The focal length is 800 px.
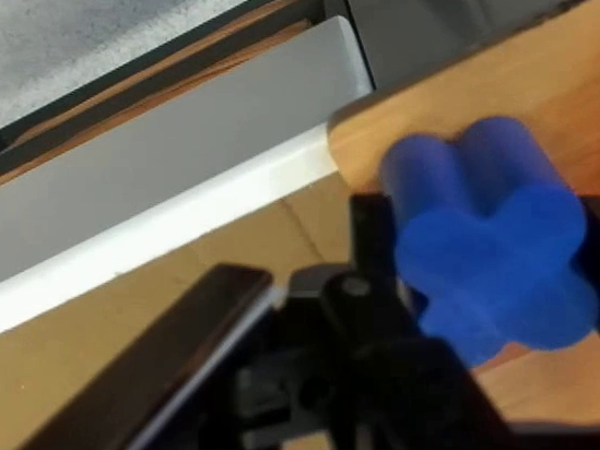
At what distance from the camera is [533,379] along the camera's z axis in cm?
21.1

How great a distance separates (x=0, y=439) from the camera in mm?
333

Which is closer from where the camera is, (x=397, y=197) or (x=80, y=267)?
(x=397, y=197)

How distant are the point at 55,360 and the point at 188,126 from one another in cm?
10.5

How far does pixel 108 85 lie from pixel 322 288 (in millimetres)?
613

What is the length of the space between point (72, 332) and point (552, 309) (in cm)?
20.6

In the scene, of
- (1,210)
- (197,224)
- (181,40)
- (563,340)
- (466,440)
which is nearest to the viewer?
(466,440)

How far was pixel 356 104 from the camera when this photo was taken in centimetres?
19.4

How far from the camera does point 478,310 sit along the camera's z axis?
0.157 metres

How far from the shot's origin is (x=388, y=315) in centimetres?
11.8

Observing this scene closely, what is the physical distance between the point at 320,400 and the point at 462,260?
0.151 ft

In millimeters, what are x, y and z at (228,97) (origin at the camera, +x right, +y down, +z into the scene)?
(-26, -47, 296)

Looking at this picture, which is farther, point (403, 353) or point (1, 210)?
point (1, 210)

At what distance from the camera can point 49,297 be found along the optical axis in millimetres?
222

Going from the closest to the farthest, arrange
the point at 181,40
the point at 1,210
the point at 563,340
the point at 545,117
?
the point at 563,340 < the point at 545,117 < the point at 1,210 < the point at 181,40

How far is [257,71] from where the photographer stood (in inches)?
12.43

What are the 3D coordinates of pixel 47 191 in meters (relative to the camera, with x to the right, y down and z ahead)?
(-0.095, -0.013, 0.310)

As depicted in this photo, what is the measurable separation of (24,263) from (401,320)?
0.145 m

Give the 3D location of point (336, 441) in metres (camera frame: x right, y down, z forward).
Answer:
(0.006, 0.033, 0.127)

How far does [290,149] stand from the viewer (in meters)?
0.203

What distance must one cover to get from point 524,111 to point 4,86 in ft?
2.285

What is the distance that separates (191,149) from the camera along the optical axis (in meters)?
0.255
